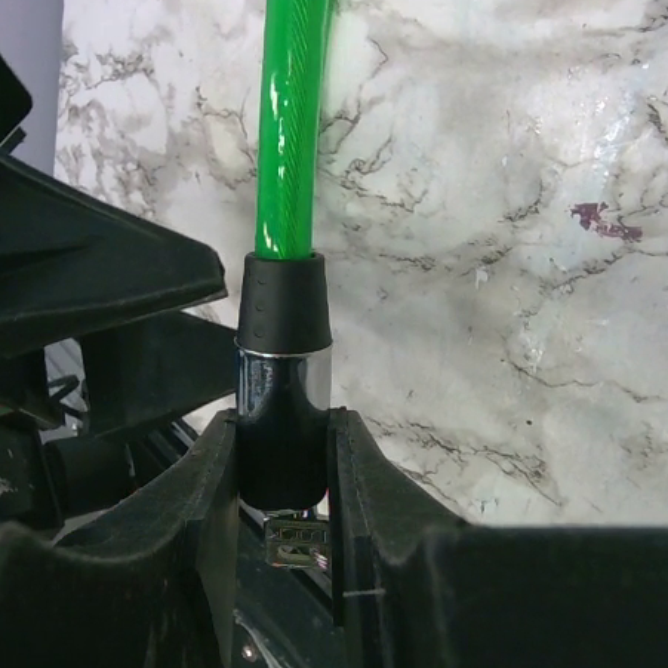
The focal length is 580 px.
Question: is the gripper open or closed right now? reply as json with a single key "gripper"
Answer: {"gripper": "closed"}

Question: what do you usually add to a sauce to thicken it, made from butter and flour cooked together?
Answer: a roux

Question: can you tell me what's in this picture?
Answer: a black gripper is holding a black and chrome cylinder attached to a shiny green cable, over a white and grey marble-patterned surface.

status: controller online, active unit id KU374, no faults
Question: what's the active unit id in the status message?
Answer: KU374

Question: Give an estimate of the overall length of the lock barrel at pixel column 282, row 345. Roughly is fine.
Answer: Estimated 6 centimeters.

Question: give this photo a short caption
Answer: green cable end over marbled surface

Question: What width must the gripper clear to close on the lock barrel at pixel column 282, row 345? Roughly is fine.
Answer: Roughly 2 centimeters.

